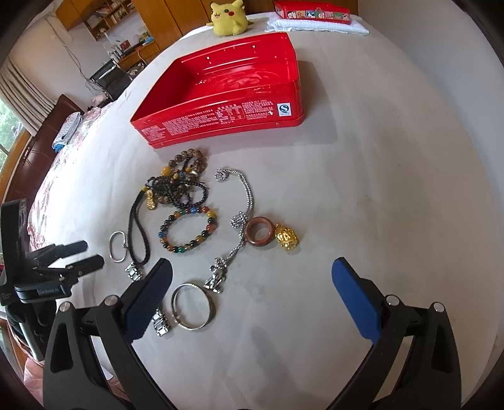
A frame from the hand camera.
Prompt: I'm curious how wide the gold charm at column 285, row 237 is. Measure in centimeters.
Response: 2

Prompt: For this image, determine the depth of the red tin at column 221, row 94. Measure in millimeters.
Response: 191

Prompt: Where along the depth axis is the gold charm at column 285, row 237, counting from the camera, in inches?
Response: 7

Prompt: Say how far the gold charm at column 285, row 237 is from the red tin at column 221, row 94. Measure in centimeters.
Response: 17

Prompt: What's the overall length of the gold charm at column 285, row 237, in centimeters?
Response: 3

